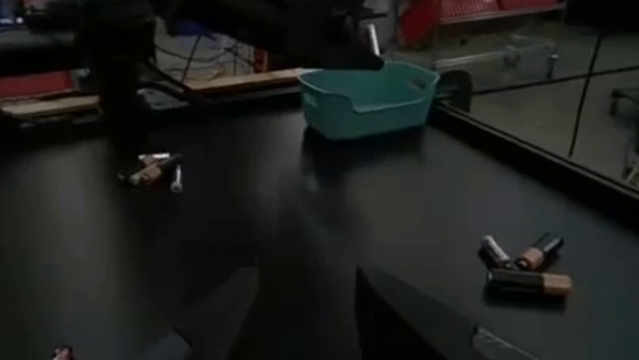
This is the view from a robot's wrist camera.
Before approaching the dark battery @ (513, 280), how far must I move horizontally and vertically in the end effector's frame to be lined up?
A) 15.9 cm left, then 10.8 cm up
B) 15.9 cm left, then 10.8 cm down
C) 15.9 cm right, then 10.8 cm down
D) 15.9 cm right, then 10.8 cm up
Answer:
C
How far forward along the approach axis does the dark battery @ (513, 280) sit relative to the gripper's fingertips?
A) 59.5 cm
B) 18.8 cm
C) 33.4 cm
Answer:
B
